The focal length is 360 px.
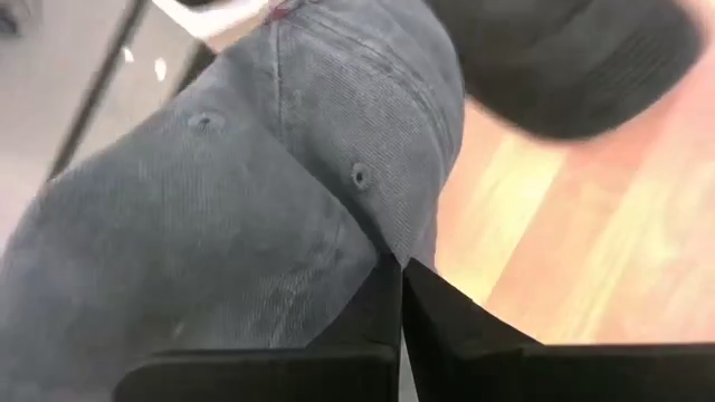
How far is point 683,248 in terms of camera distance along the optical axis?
0.248 meters

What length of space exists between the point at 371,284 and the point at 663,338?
27.3 cm

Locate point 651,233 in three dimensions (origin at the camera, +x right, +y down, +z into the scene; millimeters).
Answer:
(206, 21, 253)

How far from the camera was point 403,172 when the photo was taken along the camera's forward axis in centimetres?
10.9

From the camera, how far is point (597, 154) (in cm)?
26.4

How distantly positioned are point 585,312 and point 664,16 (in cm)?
20.5

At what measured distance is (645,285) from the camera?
0.825 feet

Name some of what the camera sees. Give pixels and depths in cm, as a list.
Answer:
- grey hat [257, 212]: 11.0 cm

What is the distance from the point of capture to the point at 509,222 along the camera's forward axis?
0.274 metres

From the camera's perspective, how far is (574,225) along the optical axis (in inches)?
10.40

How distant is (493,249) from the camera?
27.5 cm

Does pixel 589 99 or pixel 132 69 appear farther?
pixel 132 69

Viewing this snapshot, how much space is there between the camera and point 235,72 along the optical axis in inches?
4.53

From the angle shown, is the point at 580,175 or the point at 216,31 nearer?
the point at 216,31

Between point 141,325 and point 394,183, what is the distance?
89 millimetres

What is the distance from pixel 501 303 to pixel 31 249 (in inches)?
10.58

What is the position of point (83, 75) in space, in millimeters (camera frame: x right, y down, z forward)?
(-1190, -555, 1533)

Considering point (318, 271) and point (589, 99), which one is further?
point (589, 99)
